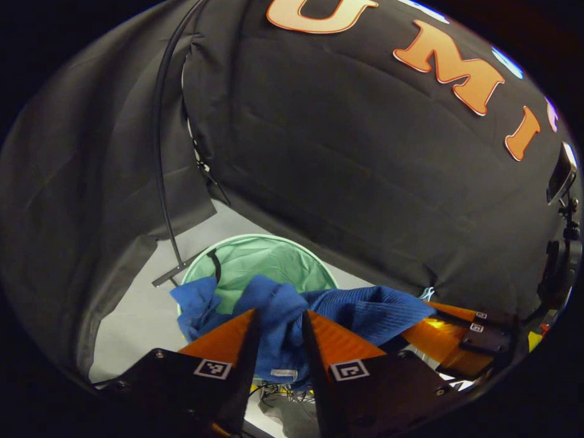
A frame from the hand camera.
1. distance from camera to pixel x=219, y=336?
About 8.8 centimetres.
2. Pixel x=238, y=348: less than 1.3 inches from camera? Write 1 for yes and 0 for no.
0
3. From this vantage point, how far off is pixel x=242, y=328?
About 10.3 centimetres.
